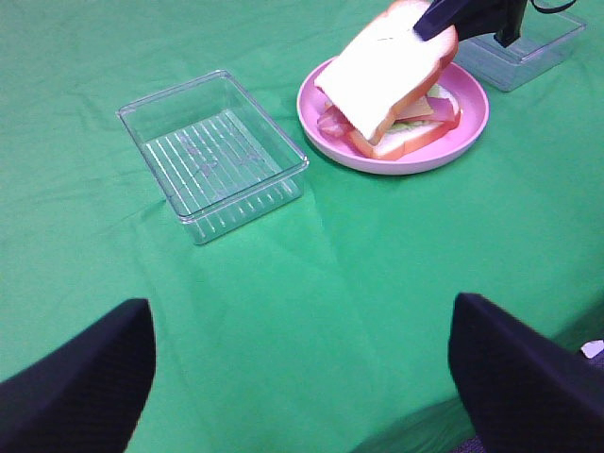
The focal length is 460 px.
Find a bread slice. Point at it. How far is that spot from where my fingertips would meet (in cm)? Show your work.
Where the fingertips would meet: at (299, 328), depth: about 12.1 cm
Bread slice: at (387, 68), depth: about 45.6 cm
Forward = object depth - fingertip depth = 45.6 - 12.1 = 33.5 cm
Right of the fingertips: about 8.5 cm
Down from the fingertips: about -16.6 cm
Total distance = sqrt(forward^2 + right^2 + down^2) = sqrt(33.5^2 + 8.5^2 + (-16.6)^2) = 38.3 cm
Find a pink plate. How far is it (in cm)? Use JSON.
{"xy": [447, 148], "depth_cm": 50.3}
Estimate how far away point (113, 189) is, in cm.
49.7
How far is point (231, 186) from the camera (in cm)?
49.0
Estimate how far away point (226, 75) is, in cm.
54.1
